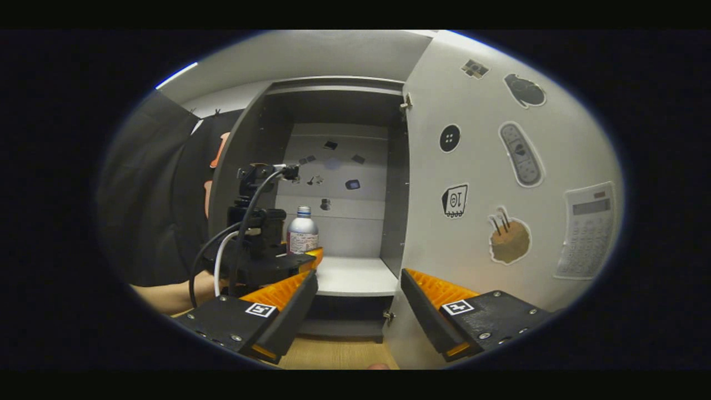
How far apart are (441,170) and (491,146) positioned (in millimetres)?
88

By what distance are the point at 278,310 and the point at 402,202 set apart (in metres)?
0.349

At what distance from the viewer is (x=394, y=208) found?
1.503ft

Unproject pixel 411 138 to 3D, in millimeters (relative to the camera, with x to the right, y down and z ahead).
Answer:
(104, -144, 303)

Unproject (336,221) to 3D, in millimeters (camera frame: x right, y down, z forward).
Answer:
(-64, 64, 573)

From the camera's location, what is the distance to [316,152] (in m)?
0.585

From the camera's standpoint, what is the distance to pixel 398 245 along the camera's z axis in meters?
0.390

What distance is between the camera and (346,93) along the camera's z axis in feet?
1.227

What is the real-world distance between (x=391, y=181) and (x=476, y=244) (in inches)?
15.84

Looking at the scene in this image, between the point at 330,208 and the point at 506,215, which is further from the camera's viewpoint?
the point at 330,208

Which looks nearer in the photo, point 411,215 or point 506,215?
point 506,215

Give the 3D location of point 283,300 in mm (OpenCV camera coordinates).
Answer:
(-48, 72, 94)

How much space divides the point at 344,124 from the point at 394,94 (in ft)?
0.915

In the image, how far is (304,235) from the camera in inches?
12.37

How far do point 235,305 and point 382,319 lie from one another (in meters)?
0.566

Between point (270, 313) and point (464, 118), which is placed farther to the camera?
point (464, 118)

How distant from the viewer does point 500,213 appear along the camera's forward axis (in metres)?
0.099

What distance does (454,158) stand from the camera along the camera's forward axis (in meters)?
0.167

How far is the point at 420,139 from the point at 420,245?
19.1 centimetres

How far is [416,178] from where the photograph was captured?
10.73 inches

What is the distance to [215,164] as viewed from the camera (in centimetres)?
70.4

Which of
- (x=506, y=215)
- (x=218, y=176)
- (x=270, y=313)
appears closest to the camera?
(x=270, y=313)

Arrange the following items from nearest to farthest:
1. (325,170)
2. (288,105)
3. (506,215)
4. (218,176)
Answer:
(506,215), (218,176), (288,105), (325,170)
